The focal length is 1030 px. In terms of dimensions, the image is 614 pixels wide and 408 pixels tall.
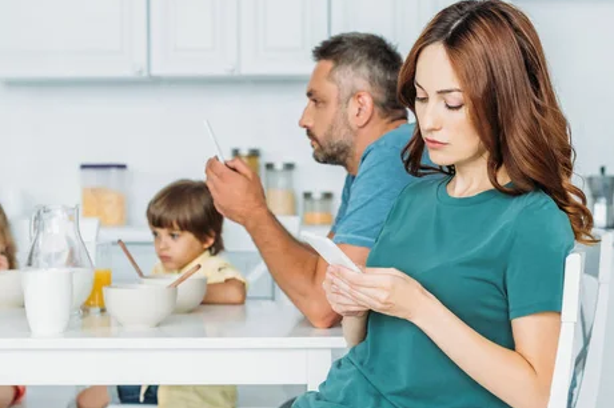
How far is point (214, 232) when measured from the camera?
258cm

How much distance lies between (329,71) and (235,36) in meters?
1.39

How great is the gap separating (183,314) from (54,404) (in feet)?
1.73

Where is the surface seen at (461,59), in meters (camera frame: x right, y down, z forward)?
(0.21, -0.20, 1.41)

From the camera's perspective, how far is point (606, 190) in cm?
356

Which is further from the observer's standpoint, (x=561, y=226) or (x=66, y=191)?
(x=66, y=191)

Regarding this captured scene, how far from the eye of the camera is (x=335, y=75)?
2218 mm

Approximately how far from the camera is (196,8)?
11.7ft

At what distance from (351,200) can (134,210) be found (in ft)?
6.87

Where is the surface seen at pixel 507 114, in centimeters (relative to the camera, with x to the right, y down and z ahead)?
(27, -12, 141)

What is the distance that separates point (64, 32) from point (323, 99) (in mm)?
1657

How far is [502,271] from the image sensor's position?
4.50ft

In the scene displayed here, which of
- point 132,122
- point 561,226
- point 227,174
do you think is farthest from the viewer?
point 132,122

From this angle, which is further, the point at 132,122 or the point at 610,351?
the point at 132,122

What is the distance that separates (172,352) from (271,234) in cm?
37

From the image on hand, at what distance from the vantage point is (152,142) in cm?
392

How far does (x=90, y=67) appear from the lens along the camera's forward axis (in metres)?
3.60

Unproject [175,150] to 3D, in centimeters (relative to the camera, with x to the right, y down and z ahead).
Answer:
(-50, -20, 391)

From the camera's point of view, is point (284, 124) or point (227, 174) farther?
point (284, 124)

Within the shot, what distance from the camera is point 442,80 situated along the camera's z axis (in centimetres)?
143

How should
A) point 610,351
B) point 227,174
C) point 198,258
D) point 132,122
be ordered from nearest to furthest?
point 227,174 < point 198,258 < point 610,351 < point 132,122

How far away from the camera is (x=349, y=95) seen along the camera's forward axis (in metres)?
2.21

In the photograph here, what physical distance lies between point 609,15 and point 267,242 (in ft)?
7.79
